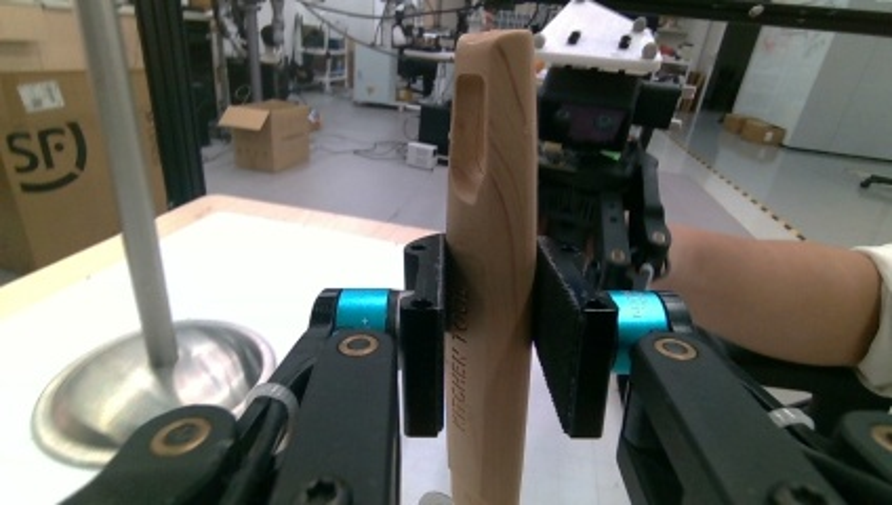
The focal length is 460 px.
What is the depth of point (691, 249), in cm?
33.4
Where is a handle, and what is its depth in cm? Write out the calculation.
Location: (489, 200)
Edge pixels: (456, 266), (532, 267)
Size in the image = √((532 - 456)² + (267 - 266)²) = 76 px
Actual size ≈ 1.5 cm
Distance from the camera = focal length × actual size / size in the image = 460 × 1.5 / 76 = 9.1 cm
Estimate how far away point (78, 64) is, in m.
2.533
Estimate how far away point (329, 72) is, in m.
4.844
